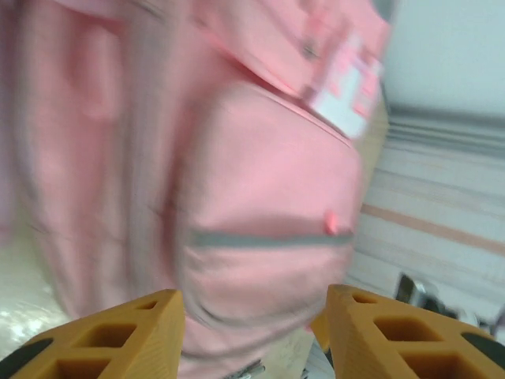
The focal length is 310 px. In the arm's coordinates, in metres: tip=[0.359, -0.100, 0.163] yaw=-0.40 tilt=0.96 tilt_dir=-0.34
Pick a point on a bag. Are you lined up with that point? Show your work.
Bag: pixel (192, 165)
Where the gripper would land if lowered vertically: (39, 188)
Gap right in the image ≈ 0.056 m
Gap up in the image ≈ 0.012 m
Image right, in the arm's axes = (cos(yaw), sin(yaw)) = (cos(-0.40), sin(-0.40)) = (0.921, -0.389)
Image up, in the arm's axes = (-sin(yaw), cos(yaw)) = (0.389, 0.921)
Move = gap right × image right + gap up × image up = 0.056 × (0.921, -0.389) + 0.012 × (0.389, 0.921) = (0.056, -0.011) m
Goal = tip + move = (0.359, -0.100) + (0.056, -0.011) = (0.415, -0.111) m
Distance to move = √(0.056² + (-0.011)²) = 0.057 m
Lined up (within 0.02 m)? 0.057 ≥ 0.02, so no
